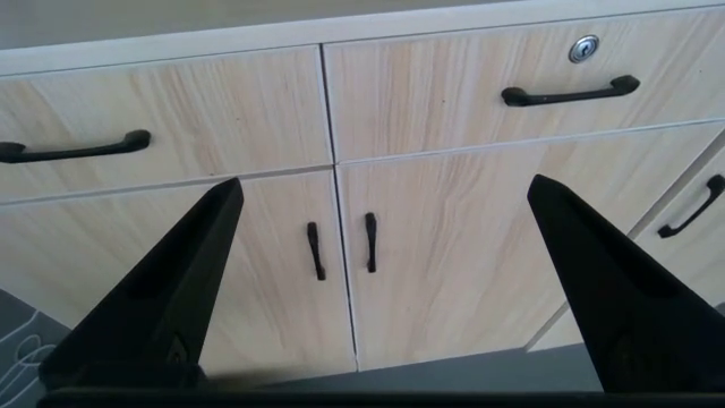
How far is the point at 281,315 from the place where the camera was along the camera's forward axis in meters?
0.691

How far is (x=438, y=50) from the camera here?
320 mm

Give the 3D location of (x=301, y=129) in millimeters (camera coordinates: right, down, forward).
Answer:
(-58, -72, 361)

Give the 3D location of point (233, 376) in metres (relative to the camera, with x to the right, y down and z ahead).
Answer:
(-0.329, 0.447, 0.954)

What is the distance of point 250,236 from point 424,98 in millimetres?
277

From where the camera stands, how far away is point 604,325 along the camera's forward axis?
0.278 feet

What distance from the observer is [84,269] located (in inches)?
18.78

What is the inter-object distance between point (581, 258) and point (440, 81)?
0.287 metres

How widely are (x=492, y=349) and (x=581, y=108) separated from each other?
82.2cm

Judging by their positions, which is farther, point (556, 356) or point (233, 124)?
point (556, 356)

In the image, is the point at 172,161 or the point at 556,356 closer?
the point at 172,161

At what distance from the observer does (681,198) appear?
0.571m

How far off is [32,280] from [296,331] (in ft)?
1.453

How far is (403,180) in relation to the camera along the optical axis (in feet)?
1.491

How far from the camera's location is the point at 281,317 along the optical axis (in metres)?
0.702

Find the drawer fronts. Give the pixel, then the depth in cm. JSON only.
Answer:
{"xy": [453, 91], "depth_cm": 36.3}

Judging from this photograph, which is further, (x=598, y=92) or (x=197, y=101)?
(x=598, y=92)

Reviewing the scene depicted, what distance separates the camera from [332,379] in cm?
103.3
